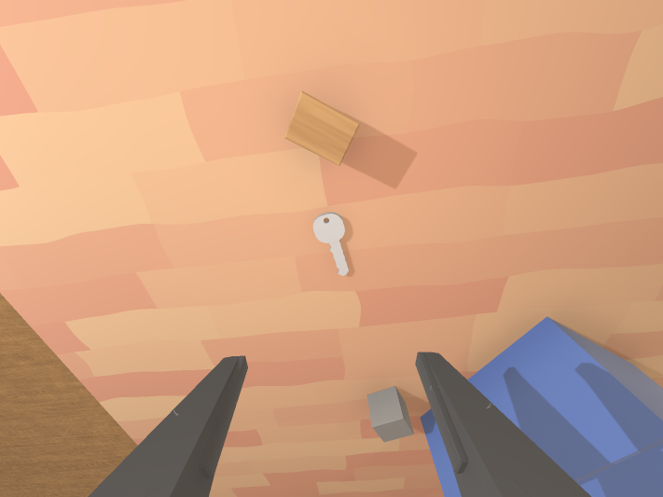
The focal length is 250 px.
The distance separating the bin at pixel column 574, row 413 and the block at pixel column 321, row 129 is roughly 24.5 centimetres.
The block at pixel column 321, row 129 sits 12.5 centimetres from the camera.
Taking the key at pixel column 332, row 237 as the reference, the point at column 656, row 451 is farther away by 3.4 centimetres.
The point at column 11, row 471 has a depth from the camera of 156.5 centimetres.
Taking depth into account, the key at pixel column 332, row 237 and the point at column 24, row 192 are 19.7 centimetres apart.
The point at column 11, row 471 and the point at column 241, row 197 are 280.7 centimetres apart.
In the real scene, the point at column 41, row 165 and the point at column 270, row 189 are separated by 13.7 centimetres, point to point.
